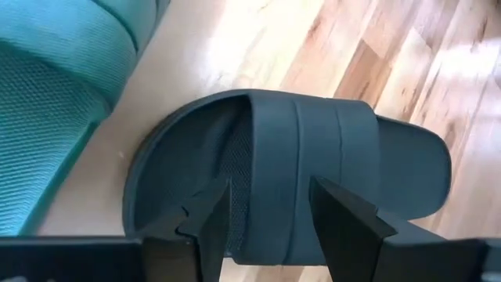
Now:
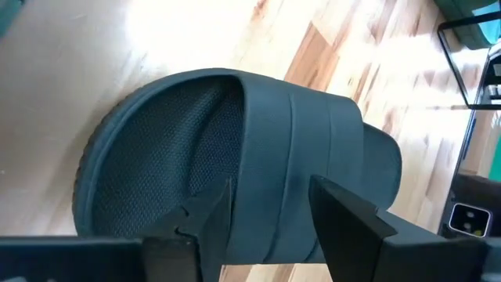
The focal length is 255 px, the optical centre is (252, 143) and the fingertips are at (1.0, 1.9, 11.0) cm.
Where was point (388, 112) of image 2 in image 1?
[450, 121]
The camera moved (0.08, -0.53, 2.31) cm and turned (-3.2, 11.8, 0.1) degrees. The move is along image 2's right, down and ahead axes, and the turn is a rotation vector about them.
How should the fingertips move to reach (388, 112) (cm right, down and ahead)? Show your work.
Same point in image 1: (450, 121)
Lens distortion: small, but the point shifts too little to triangulate reliably
Depth by eye ≈ 27.6 cm
Right of the camera ≈ 14.9 cm
Down from the camera ≈ -3.4 cm
From the fingertips = (right, down, depth) − fingertips = (14.9, -3.4, 27.6) − (1.0, 1.9, 11.0) = (13.9, -5.3, 16.6) cm
Would the fingertips close on that exact spot? no
